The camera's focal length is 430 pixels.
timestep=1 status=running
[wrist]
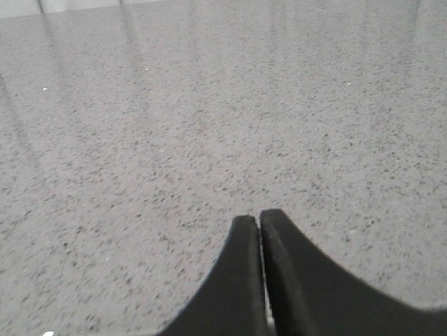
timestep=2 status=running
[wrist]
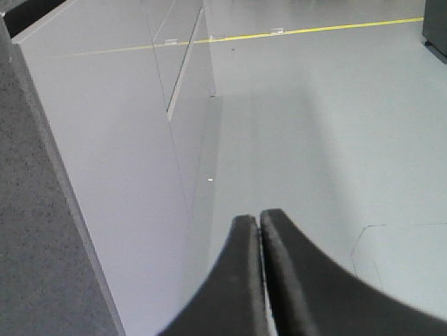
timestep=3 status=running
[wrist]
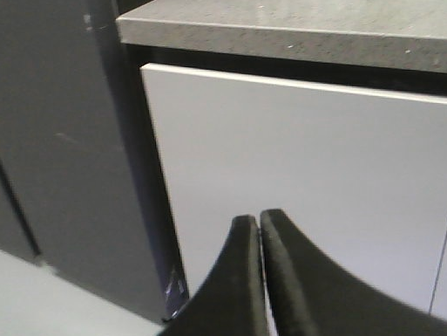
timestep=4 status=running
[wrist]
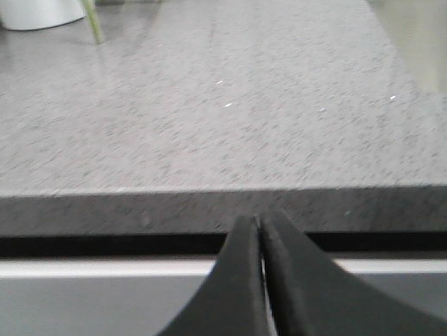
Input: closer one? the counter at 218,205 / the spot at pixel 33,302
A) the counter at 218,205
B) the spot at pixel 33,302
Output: A)
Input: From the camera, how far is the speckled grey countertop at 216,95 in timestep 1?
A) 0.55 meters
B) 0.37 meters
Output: B)
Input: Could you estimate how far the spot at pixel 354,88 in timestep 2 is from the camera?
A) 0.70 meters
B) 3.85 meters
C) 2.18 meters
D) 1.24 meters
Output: C)
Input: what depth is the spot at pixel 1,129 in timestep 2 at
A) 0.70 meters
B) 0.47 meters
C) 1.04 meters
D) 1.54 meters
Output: B)
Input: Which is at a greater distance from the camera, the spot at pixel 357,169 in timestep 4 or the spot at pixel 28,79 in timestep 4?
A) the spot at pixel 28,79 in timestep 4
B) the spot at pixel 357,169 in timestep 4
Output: A)
